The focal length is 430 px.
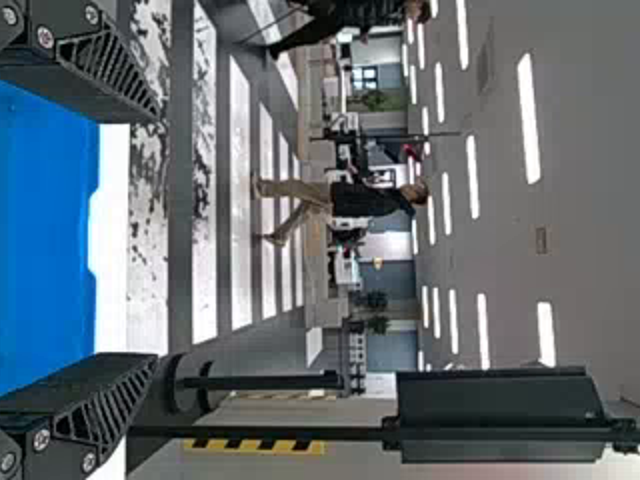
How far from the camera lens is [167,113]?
2.38m

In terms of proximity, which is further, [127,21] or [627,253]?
[627,253]

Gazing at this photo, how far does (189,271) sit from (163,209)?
462 millimetres

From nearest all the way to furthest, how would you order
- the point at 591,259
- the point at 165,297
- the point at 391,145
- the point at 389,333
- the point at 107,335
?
the point at 107,335 < the point at 165,297 < the point at 591,259 < the point at 391,145 < the point at 389,333

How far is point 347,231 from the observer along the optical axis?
10384 mm

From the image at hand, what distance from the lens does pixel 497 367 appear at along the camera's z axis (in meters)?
5.69

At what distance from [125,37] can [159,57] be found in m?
0.33

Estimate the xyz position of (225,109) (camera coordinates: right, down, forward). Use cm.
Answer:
(-73.9, -102.3, 334.9)

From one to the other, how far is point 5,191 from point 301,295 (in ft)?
20.55

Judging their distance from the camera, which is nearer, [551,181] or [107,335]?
[107,335]

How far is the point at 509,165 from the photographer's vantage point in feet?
16.70

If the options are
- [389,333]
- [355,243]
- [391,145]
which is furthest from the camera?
[389,333]

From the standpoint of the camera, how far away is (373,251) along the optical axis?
1229.6cm

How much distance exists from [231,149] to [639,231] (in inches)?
113.19

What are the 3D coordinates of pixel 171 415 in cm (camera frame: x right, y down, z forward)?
(-80.3, 94.5, 231.4)

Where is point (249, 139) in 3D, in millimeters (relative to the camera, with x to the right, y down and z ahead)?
(-659, -941, 4007)

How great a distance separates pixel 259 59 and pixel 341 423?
3.60 meters

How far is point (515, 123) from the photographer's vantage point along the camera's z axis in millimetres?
4857

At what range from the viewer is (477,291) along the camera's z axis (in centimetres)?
661.9

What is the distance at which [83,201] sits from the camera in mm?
414

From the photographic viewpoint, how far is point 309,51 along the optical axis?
7078 mm

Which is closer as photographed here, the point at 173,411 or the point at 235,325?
the point at 173,411

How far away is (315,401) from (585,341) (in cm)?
215.8
